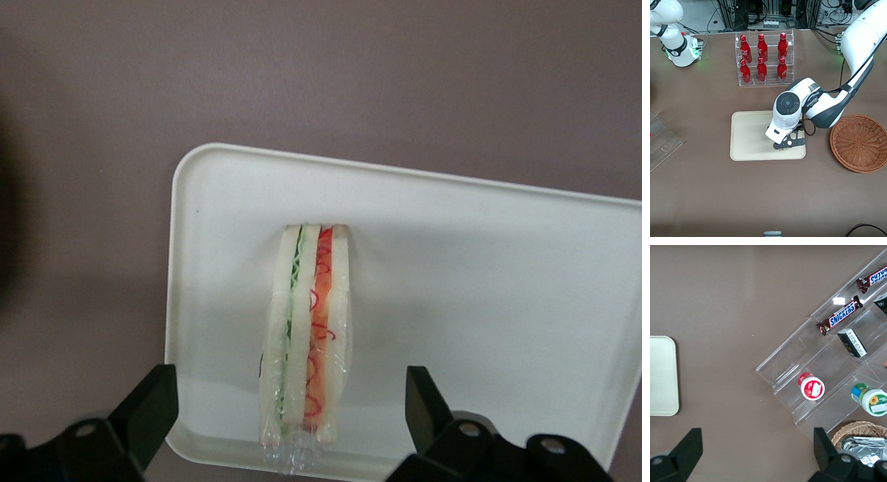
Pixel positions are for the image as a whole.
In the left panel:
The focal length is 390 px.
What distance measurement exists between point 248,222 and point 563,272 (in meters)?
0.247

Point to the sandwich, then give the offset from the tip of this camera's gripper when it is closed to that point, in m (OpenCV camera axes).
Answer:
(304, 336), offset (0.000, 0.003, 0.074)

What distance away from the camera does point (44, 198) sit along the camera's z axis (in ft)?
0.967

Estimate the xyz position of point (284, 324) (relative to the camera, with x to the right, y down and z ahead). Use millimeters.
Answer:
(-25, 48, 243)

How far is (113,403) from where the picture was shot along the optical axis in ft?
1.093

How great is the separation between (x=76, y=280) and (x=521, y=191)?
35.1 centimetres

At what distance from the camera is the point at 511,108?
0.277m

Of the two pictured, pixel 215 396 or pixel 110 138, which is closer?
pixel 110 138

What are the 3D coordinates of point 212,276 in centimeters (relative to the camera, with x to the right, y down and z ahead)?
(-8.8, 2.4, 30.5)

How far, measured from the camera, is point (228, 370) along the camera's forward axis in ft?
1.060

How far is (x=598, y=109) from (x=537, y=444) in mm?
272

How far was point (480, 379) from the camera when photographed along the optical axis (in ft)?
1.058

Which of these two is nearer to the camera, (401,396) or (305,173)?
(305,173)

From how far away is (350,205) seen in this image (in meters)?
0.292

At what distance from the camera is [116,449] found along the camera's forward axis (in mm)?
96

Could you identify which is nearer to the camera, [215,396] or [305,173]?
[305,173]

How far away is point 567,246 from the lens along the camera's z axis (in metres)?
0.297

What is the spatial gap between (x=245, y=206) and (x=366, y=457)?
0.790 ft

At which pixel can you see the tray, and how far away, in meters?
[480,291], 0.306 meters
